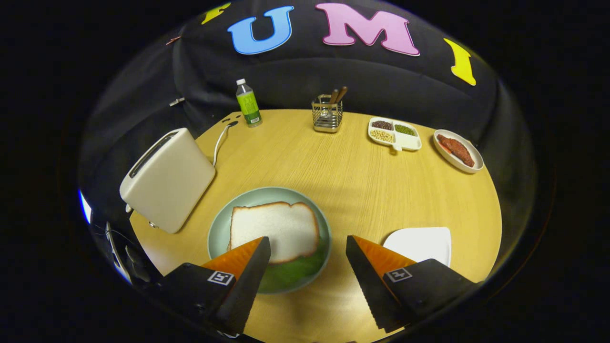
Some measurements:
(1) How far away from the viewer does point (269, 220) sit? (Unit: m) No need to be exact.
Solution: 0.23 metres
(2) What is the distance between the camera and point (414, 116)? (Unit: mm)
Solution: 477 millimetres
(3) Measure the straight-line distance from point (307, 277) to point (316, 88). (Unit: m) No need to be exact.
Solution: 0.65 metres
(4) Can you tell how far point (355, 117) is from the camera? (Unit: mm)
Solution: 503 millimetres
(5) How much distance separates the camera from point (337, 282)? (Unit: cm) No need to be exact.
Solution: 17 centimetres
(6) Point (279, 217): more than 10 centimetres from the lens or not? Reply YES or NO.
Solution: YES
